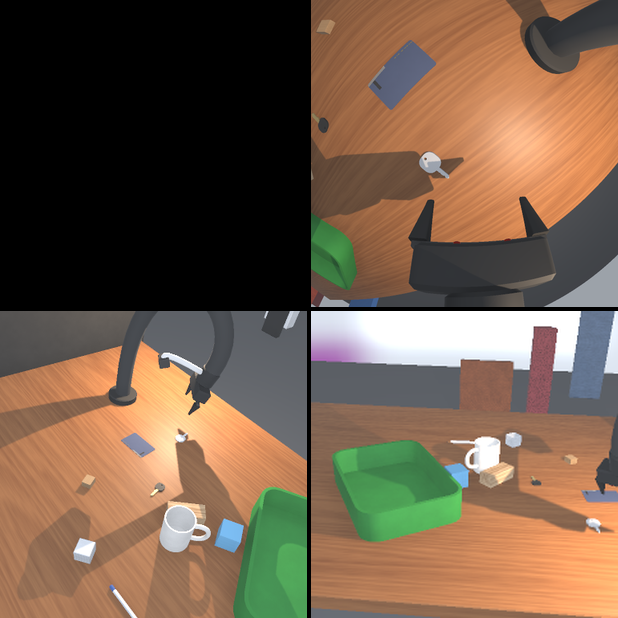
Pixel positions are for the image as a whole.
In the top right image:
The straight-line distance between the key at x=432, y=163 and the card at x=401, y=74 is 13 centimetres.
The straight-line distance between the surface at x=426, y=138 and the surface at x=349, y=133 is 12 centimetres.
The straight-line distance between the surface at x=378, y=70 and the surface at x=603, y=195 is 196 centimetres.
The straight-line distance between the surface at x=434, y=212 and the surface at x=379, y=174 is 11 centimetres.
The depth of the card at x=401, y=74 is 18 centimetres.
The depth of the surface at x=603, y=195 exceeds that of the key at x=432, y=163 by 98 centimetres.
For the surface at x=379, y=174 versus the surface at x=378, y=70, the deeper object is the surface at x=379, y=174.
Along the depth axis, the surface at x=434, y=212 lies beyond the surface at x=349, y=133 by 4 centimetres.
